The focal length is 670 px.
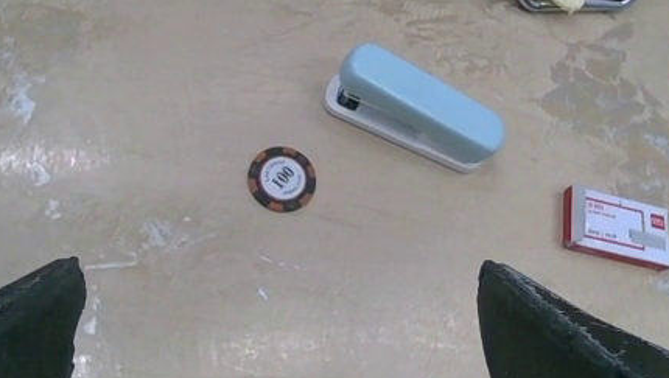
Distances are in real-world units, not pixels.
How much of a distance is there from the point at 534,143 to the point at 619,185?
64 mm

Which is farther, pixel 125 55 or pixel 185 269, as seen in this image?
pixel 125 55

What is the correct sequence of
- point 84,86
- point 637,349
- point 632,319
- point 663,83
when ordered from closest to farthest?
point 637,349 < point 84,86 < point 632,319 < point 663,83

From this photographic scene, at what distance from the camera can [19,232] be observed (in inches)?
13.57

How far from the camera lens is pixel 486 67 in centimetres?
45.4

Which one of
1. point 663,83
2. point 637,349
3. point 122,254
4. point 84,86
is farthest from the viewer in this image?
point 663,83

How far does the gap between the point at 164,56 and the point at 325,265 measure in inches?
6.23

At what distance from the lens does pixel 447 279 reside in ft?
1.30

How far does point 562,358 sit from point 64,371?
0.318 ft

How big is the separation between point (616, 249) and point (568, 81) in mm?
123

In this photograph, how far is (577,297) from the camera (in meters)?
0.41

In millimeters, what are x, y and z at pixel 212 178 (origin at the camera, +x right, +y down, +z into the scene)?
(-70, -6, 380)

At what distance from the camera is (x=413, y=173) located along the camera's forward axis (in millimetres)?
413

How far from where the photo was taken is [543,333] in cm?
10.9

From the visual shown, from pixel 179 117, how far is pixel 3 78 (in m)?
0.10

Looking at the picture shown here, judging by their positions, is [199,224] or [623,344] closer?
[623,344]

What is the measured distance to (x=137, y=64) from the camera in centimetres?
39.2

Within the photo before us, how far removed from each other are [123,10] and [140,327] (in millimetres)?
192

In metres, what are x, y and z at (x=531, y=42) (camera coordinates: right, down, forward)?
(0.139, -0.104, 0.472)

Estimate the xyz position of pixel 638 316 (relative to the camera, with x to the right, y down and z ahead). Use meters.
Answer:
(0.188, 0.079, 0.419)

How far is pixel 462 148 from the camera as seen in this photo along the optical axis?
0.39m

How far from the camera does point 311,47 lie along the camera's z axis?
0.43 meters

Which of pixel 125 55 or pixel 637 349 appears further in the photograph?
pixel 125 55
